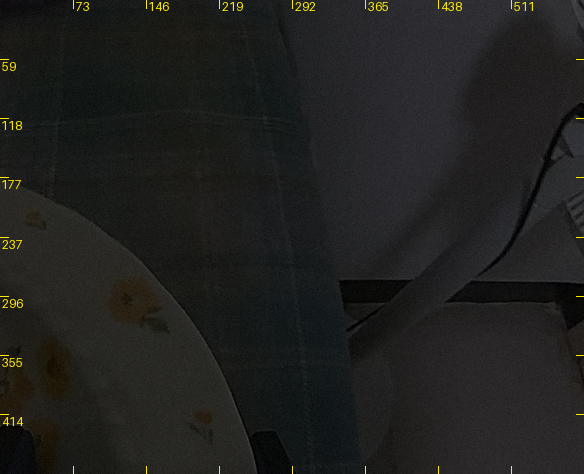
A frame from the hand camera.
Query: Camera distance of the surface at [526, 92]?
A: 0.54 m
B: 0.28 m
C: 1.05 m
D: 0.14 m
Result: A
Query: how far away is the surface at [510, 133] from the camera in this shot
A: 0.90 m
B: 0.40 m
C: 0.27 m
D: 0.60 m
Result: D
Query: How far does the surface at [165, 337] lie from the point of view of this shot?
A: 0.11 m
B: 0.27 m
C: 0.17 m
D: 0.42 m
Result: A
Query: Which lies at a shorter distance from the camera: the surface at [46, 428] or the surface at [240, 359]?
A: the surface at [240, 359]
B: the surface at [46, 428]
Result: B
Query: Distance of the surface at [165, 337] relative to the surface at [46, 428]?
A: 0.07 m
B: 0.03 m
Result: B
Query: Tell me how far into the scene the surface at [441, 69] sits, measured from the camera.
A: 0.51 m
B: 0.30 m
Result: A
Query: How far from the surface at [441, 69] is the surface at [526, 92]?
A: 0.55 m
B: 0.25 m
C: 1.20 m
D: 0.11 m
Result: D
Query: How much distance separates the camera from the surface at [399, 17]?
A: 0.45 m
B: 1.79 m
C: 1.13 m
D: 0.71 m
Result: A
